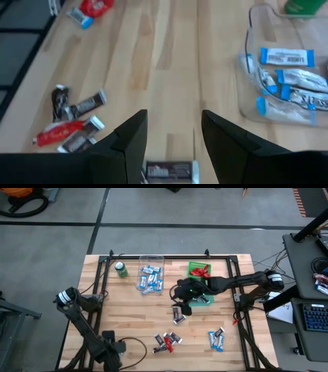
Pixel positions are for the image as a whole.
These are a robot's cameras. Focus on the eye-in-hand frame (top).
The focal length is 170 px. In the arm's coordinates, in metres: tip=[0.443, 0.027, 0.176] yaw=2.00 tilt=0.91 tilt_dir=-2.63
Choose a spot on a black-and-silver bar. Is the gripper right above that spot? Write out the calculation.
Black-and-silver bar: pixel (169, 170)
Spot straight below the gripper: (181, 160)
Gap right in the picture: about -0.019 m
Gap up in the picture: about -0.013 m
Picture right, in the arm's axes = (cos(yaw), sin(yaw)) = (cos(2.00), sin(2.00)) = (-0.416, 0.909)
Picture up, in the arm's axes = (-sin(yaw), cos(yaw)) = (-0.909, -0.416)
Move = gap right * picture right + gap up * picture up = -0.019 * (-0.416, 0.909) + (-0.013) * (-0.909, -0.416) = (0.020, -0.012) m
Target = tip + move = (0.443, 0.027) + (0.020, -0.012) = (0.463, 0.015) m
Distance to move = sqrt(0.020^2 + (-0.012)^2) = 0.023 m
Lined up (within 0.02 m)? 0.023 >= 0.02, so no
